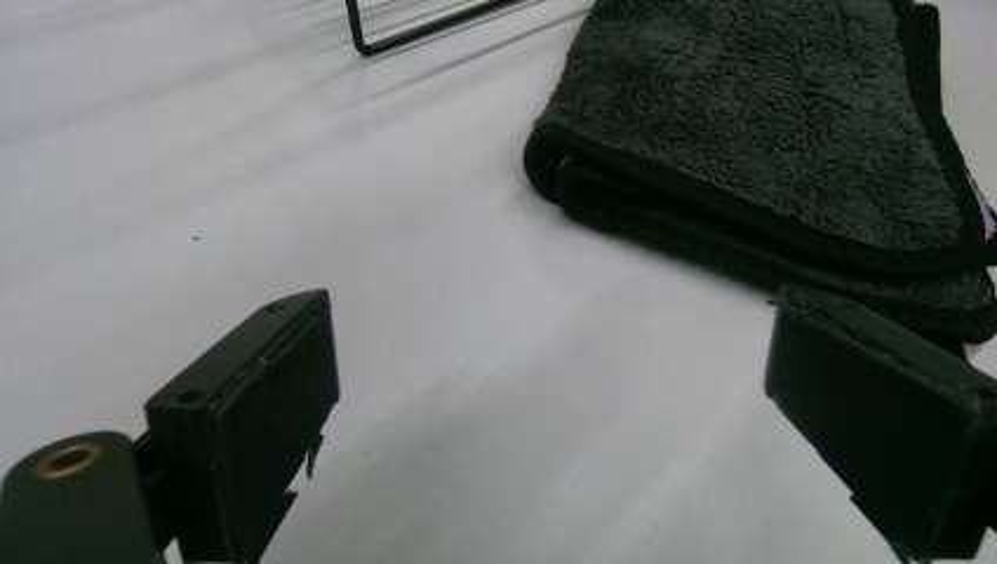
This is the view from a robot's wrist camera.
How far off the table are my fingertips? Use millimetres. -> 33
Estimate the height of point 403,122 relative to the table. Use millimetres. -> 0
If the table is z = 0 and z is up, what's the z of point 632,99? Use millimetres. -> 19
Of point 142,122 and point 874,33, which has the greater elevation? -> point 874,33
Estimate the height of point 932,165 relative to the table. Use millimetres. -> 20
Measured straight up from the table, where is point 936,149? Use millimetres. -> 20
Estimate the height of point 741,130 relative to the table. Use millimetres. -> 18
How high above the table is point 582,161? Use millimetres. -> 18
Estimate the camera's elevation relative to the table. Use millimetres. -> 130
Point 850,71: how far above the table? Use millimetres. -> 19
